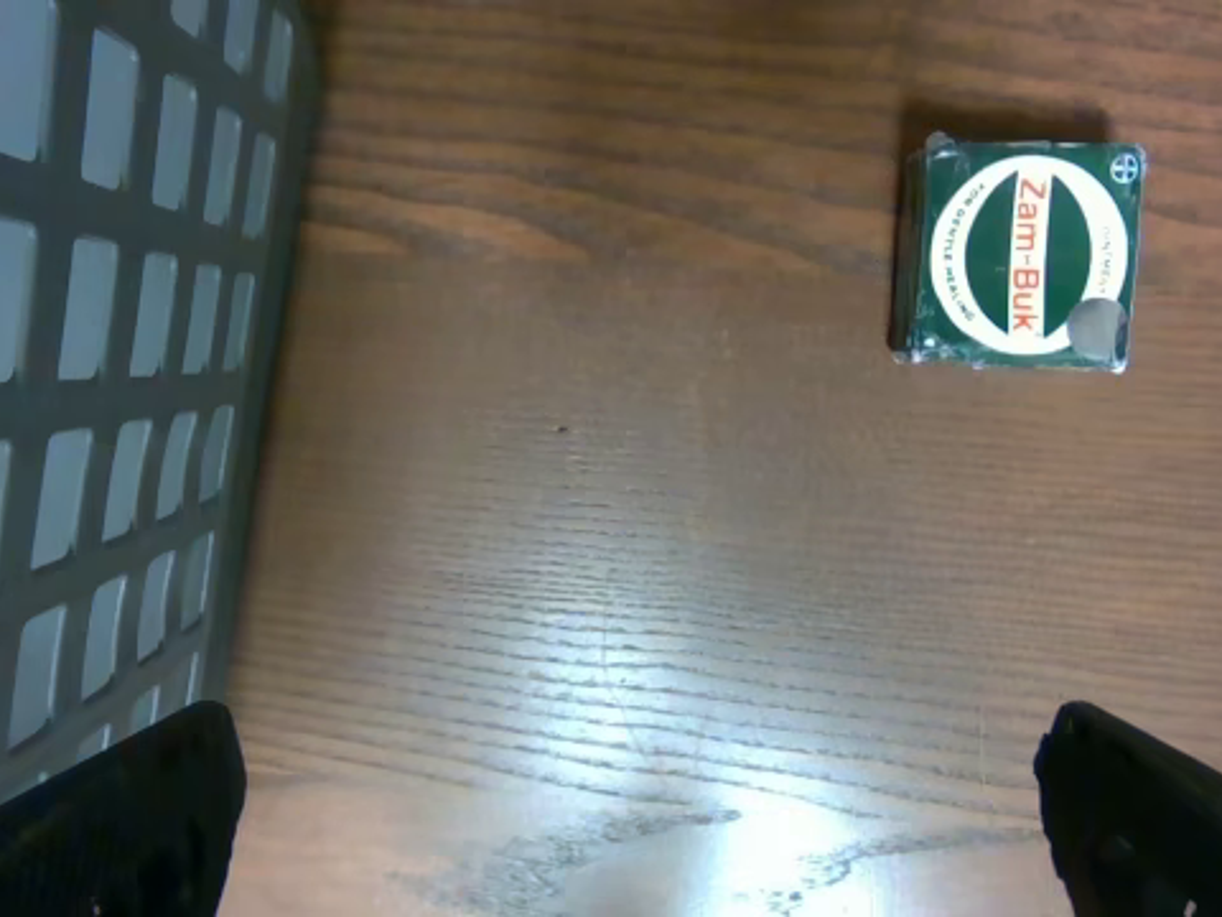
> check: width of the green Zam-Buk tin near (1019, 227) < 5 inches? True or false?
True
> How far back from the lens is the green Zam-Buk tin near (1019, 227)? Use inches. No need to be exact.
9 inches
